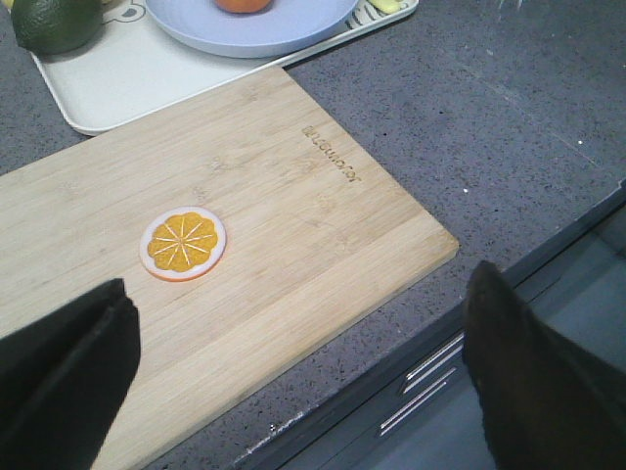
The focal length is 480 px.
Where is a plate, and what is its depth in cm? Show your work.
Location: (290, 24)
Endpoints: (162, 28), (336, 28)
Span in the image = 336 − 162 = 174 px
True span ≈ 16.8 cm
Depth = focal length × true span / span in the image = 480 × 16.8 / 174 = 46.3 cm
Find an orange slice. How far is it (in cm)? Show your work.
Location: (183, 242)
Endpoints: (140, 243), (225, 243)
Span in the image = 225 − 140 = 85 px
True span ≈ 5.7 cm
Depth = focal length × true span / span in the image = 480 × 5.7 / 85 = 32.2 cm
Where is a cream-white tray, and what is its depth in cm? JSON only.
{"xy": [133, 70], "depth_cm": 45.6}
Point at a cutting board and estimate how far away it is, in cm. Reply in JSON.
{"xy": [329, 239], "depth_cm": 33.3}
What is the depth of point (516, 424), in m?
0.084
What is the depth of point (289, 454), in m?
0.314
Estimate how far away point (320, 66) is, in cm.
46.2
